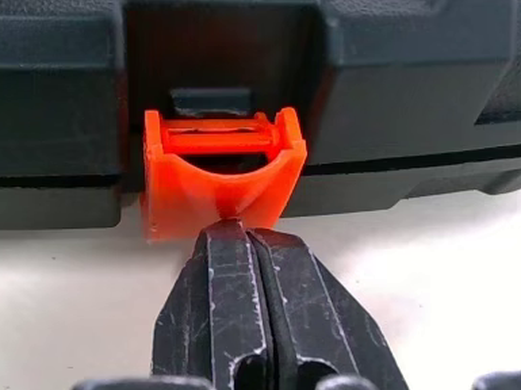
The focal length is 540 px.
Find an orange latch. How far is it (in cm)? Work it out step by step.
Location: (184, 199)
Edge pixels: (145, 174), (299, 173)
Size in pixels = sqrt((299 - 145)**2 + (174 - 173)**2) = 154 px
True size ~ 2.6 cm
Distance = focal length * true size / size in pixels = 540 * 2.6 / 154 = 9.1 cm
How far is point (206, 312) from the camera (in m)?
0.068
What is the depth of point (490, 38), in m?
0.096
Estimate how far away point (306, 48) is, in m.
0.095
